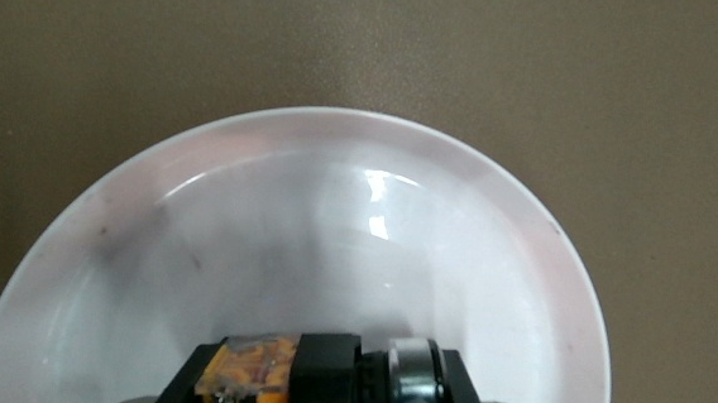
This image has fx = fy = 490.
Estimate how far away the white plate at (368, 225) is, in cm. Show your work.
Real size ≈ 16.4 cm
Edges: (12, 279), (584, 270)
Apparent size = sqrt((584 - 12)^2 + (279 - 270)^2) = 572 px
Depth = focal length * real size / apparent size = 490 * 16.4 / 572 = 14.0 cm
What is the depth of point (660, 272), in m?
0.179
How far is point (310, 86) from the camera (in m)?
0.153
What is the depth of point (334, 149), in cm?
14.6
